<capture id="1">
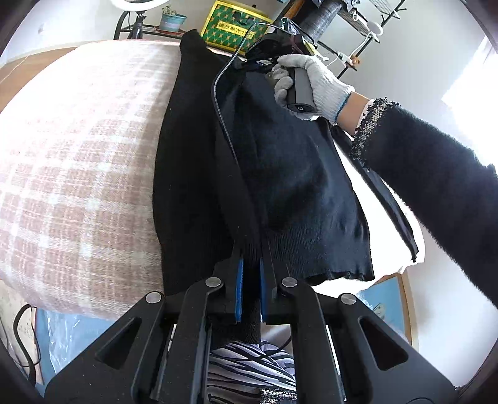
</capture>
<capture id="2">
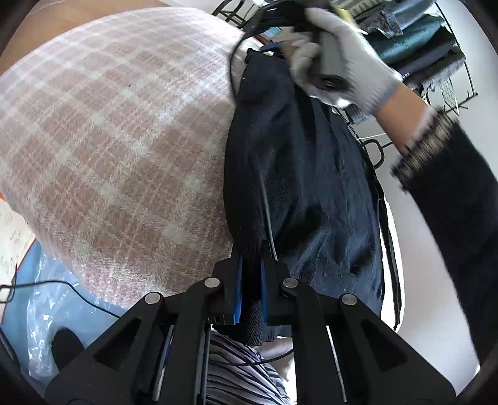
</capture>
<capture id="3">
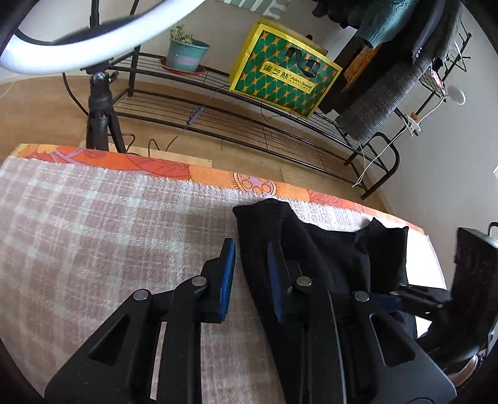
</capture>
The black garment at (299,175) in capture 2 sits 201 millimeters from the camera.
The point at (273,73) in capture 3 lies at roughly 519 millimeters from the camera.
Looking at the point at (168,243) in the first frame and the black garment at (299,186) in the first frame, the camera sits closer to the point at (168,243) in the first frame.
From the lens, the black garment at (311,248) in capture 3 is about 145 millimeters away.
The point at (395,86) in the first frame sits 935 millimeters from the camera.
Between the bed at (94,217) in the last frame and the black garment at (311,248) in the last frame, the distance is 181 millimeters.
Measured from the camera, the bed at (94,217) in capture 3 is 116 millimeters away.
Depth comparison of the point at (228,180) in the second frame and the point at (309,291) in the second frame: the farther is the point at (228,180) in the second frame.
